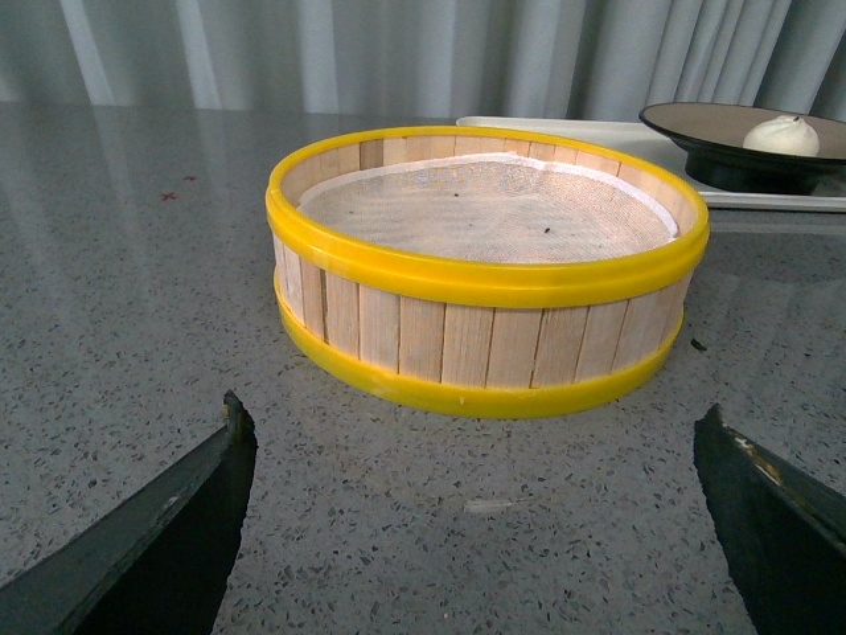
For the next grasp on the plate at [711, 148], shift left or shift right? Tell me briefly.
Right, as far as I can tell.
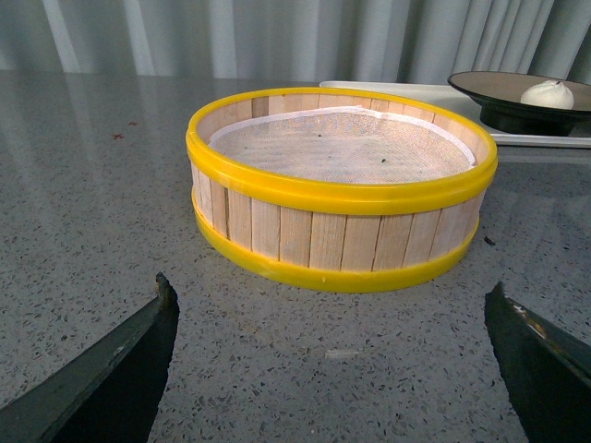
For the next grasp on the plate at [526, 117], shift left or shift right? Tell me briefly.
Right, as far as I can tell.
